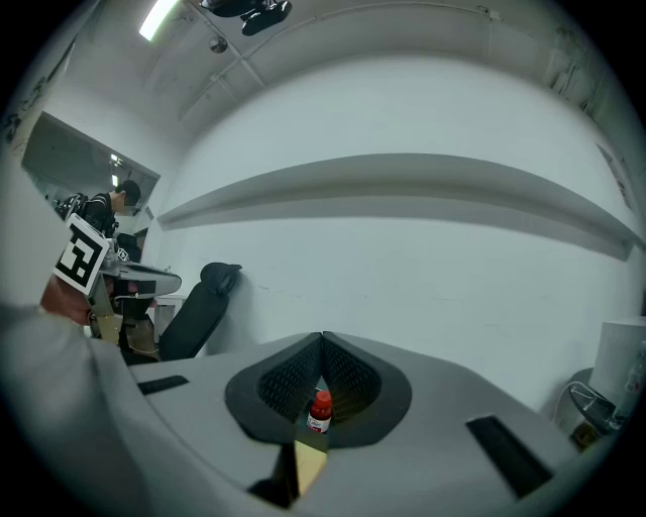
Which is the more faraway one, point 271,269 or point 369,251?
point 271,269
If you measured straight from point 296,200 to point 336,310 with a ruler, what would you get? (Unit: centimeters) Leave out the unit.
54.4
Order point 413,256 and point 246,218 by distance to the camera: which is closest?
point 413,256
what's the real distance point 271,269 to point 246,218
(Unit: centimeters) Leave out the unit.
38.5
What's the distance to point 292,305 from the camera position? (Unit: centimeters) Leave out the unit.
60.6
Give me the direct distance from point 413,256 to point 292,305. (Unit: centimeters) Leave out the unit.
49.9
